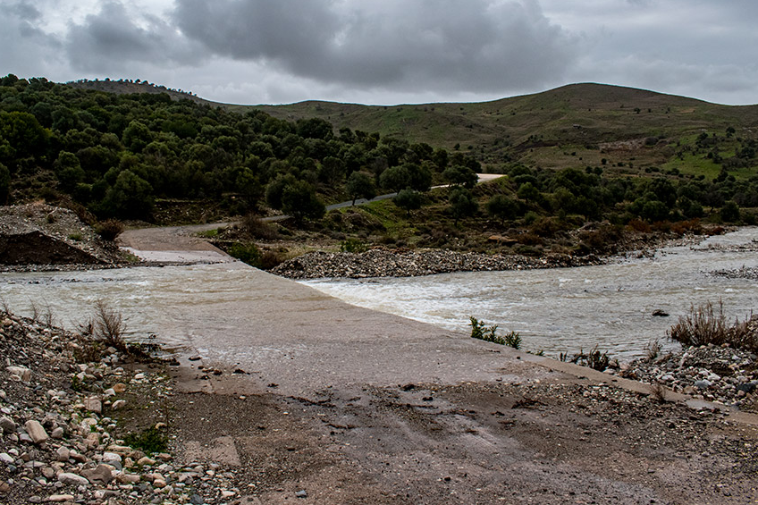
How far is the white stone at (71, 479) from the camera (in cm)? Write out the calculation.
Endpoints: (56, 477), (89, 481)
Real size ≈ 29.2 cm
Size in the image = √((89 − 56)² + (481 − 477)²) = 33 px
Focal length ≈ 600 px
Depth = focal length × real size / size in the image = 600 × 29.2 / 33 = 530.9 cm
